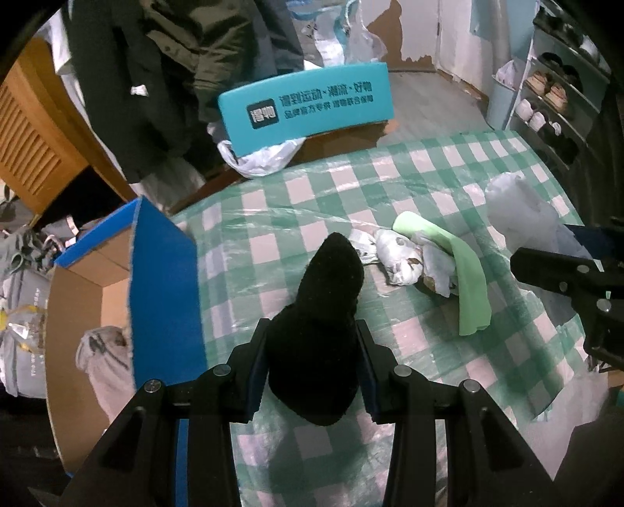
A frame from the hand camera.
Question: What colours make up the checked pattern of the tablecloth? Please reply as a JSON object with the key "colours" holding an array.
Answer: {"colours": ["green", "white"]}

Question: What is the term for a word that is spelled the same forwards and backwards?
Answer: Such a word is called a palindrome.

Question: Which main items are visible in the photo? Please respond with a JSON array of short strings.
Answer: ["checked tablecloth", "open cardboard box", "printed carton", "black fuzzy item", "light-green item", "white bundles", "shoe rack", "hanging clothes", "robot gripper"]

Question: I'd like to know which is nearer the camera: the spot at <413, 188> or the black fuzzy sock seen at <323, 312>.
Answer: black fuzzy sock seen at <323, 312>

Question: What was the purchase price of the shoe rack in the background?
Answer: Cannot be determined from the photo.

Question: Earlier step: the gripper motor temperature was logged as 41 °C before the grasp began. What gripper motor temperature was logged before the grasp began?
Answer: The logged gripper motor temperature was 41 °C.

